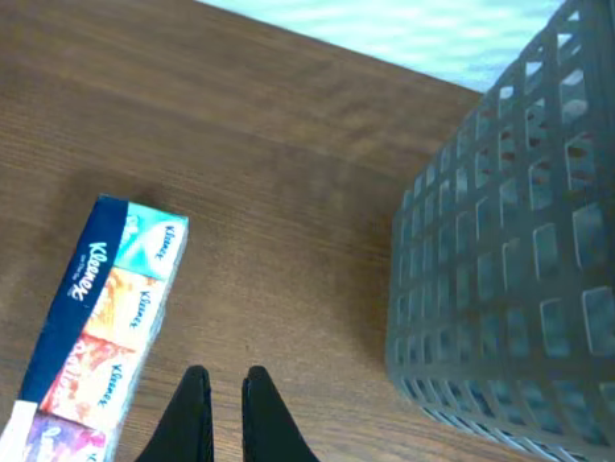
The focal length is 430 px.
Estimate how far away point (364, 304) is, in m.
0.401
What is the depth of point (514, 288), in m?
0.214
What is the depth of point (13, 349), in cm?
33.9
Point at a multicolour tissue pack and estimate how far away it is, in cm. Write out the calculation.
Pixel: (58, 437)
Opposite edges: (44, 329), (141, 368)
Size in pixels = √((141 − 44)² + (368 − 329)²) = 105 px
Actual size ≈ 7.2 cm
Distance from the camera = focal length × actual size / size in pixels = 430 × 7.2 / 105 = 29.5 cm
